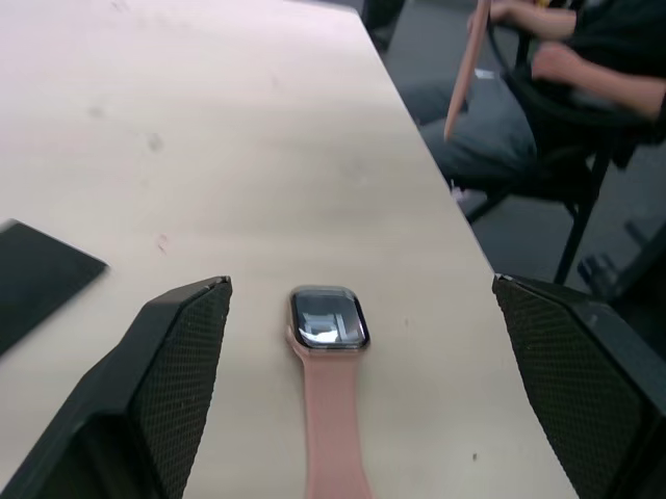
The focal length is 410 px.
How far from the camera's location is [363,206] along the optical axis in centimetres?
26.4

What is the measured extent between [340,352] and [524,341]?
0.10 metres

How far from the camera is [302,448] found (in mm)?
151

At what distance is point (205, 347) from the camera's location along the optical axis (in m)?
0.09

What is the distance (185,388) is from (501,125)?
94.8 centimetres

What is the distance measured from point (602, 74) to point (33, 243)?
1.03 metres

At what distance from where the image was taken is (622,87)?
829 millimetres

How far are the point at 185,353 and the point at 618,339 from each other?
0.243 feet

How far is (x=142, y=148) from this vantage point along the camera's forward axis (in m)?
0.26

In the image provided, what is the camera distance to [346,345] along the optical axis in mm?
183

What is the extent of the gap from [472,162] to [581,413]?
0.88 meters

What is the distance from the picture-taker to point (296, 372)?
17.3 cm

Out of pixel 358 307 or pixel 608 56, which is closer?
pixel 358 307

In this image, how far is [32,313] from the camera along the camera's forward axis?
0.17 m

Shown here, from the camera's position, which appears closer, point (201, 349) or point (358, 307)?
point (201, 349)

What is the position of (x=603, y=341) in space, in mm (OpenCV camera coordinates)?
(45, 15, 67)

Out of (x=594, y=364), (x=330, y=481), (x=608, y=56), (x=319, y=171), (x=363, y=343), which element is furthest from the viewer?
(x=608, y=56)

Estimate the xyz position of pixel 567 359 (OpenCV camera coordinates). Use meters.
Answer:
(0.043, 0.020, 0.073)

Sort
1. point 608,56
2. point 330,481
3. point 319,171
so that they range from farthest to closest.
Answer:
point 608,56 > point 319,171 > point 330,481

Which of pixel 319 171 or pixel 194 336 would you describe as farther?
pixel 319 171

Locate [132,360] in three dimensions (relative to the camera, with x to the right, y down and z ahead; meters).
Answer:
(-0.030, 0.017, 0.063)

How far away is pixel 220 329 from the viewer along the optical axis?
97 mm

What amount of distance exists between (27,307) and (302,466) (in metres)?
0.13
